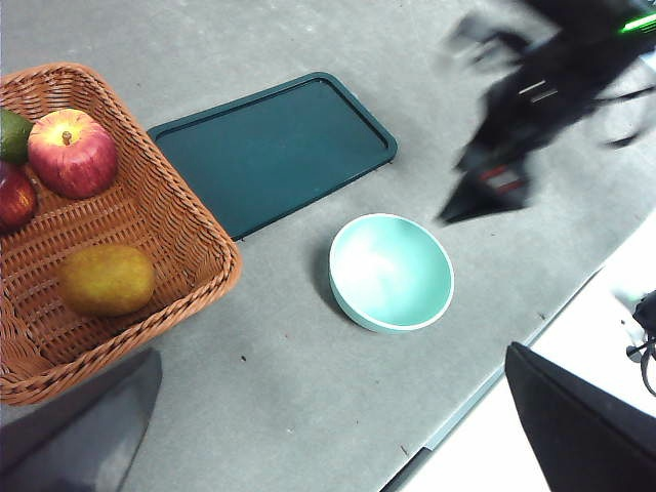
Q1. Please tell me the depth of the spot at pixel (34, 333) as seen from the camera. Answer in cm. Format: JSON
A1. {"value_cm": 37.4}

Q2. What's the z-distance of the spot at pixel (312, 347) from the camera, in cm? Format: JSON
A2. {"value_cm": 42.7}

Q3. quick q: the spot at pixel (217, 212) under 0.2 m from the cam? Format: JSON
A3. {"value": false}

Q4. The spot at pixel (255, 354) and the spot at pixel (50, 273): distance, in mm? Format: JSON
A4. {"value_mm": 189}

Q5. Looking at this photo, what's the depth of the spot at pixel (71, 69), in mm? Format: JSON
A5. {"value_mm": 456}

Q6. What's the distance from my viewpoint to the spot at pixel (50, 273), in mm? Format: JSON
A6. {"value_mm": 402}

